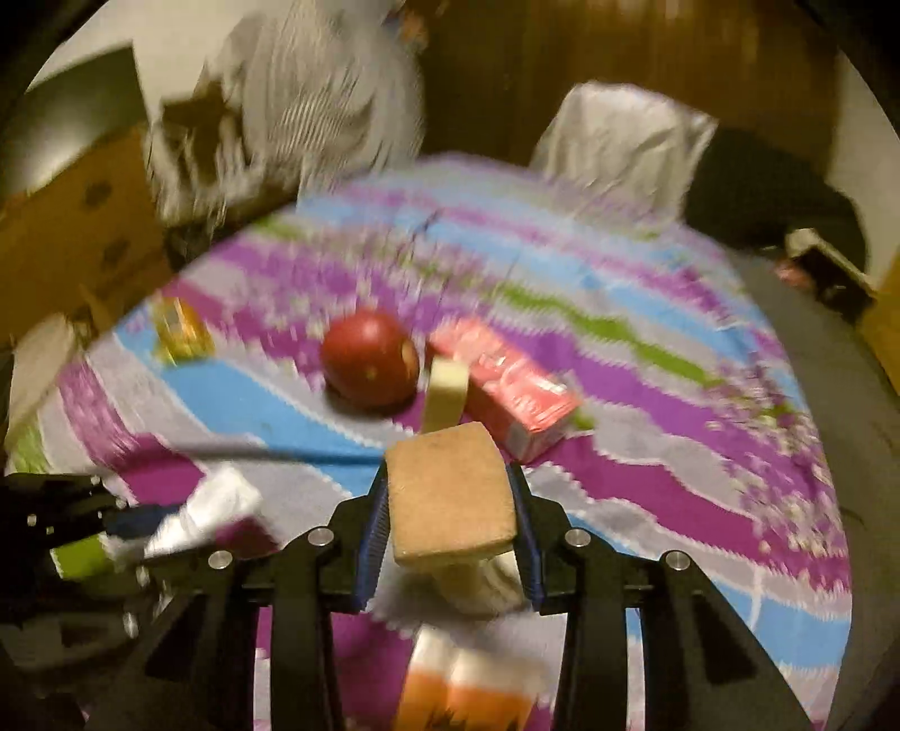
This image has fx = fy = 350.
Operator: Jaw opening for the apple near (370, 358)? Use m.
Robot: Something like 0.072m.
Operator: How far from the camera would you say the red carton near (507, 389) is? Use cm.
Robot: The camera is 24.2cm from the red carton near (507, 389).
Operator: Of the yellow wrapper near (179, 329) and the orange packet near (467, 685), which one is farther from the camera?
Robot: The yellow wrapper, it's more distant.
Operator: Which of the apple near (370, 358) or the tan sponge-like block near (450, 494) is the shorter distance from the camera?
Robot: The tan sponge-like block is nearer the lens.
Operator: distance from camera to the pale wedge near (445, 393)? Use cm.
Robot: Its depth is about 22.2cm.
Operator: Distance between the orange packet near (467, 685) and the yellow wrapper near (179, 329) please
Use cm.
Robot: Around 37.0cm, point to point.
